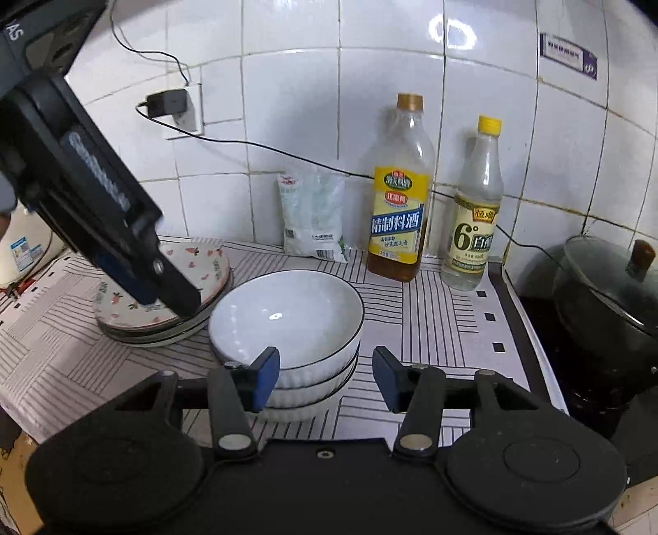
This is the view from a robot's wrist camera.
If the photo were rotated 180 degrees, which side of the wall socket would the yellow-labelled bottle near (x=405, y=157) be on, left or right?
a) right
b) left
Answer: b
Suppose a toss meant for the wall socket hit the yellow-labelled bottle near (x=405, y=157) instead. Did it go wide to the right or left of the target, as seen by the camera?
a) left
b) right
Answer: b
